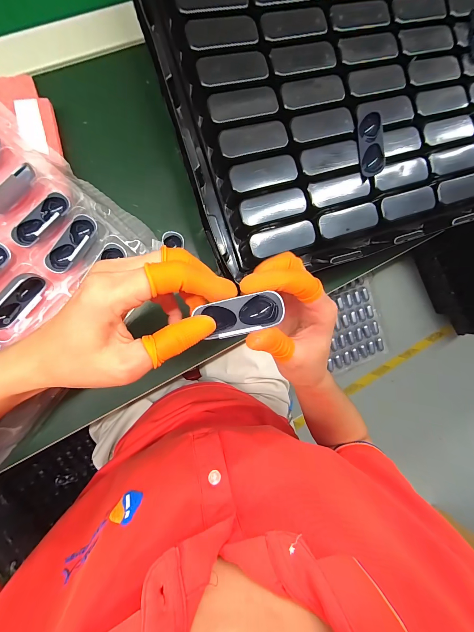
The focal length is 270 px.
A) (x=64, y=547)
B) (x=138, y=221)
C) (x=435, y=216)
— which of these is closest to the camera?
(x=64, y=547)

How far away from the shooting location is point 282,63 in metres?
0.245

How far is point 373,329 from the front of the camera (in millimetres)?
1042

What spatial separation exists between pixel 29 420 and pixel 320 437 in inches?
13.44

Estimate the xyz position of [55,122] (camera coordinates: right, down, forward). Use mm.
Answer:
(-181, -193, 264)

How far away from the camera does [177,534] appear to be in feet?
0.663

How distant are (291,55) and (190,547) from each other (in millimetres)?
409

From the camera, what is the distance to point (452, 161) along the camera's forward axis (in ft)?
0.927

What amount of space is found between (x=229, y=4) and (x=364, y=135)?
0.167 m

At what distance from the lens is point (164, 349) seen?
15.4 cm

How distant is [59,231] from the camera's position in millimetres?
246

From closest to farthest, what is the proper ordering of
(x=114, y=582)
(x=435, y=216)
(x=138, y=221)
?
(x=114, y=582)
(x=138, y=221)
(x=435, y=216)

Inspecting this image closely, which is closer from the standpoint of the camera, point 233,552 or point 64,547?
point 233,552

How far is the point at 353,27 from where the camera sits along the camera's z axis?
0.257 m

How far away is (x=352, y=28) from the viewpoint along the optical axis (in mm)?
257

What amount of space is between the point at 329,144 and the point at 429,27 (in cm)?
17.4

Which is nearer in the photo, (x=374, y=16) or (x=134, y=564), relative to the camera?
(x=134, y=564)

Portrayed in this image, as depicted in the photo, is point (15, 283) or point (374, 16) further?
point (374, 16)

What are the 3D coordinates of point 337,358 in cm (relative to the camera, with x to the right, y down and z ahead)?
(38.4, 16.3, 101.4)

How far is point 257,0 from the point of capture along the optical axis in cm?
24.0

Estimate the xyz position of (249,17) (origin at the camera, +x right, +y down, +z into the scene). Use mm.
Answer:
(11, -267, 237)

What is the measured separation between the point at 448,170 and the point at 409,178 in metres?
0.052

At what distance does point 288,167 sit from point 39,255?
24.2 cm
